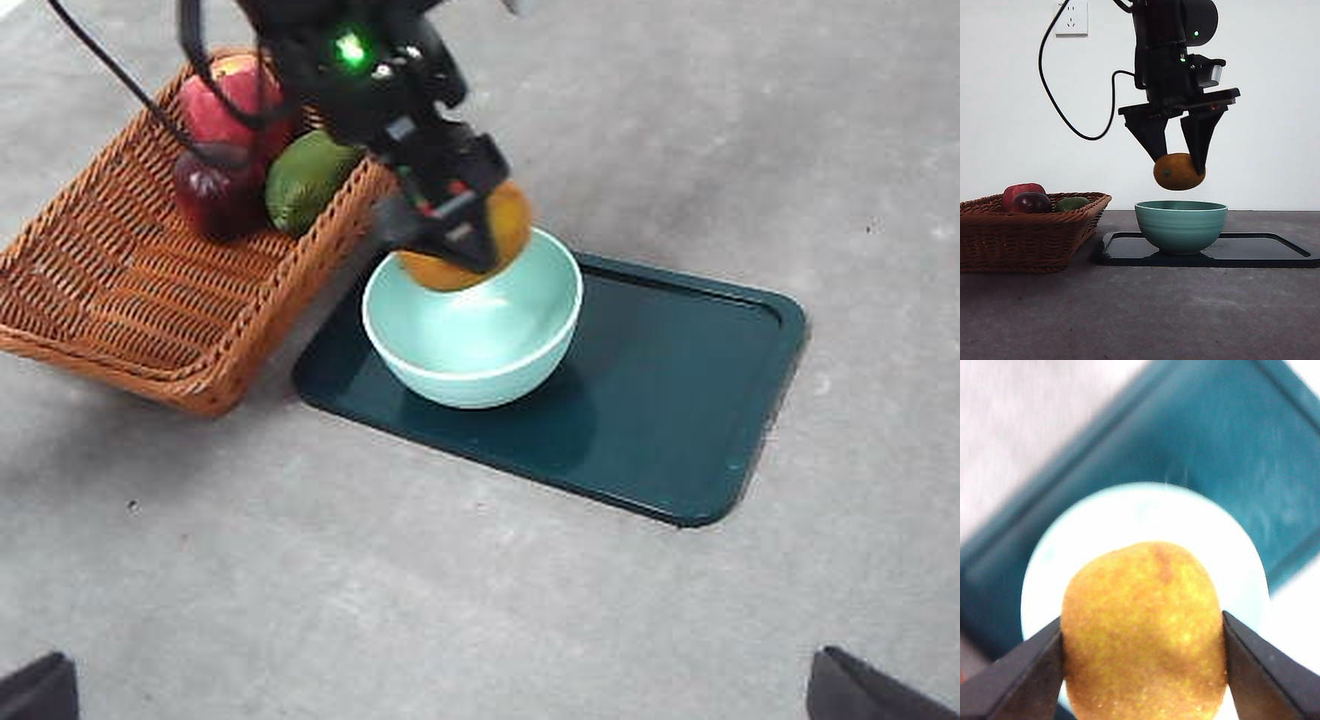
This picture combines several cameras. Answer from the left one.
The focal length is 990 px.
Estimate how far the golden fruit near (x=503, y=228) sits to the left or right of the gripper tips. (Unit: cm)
Right by 3.0cm
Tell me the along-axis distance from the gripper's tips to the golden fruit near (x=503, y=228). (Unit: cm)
39.0cm
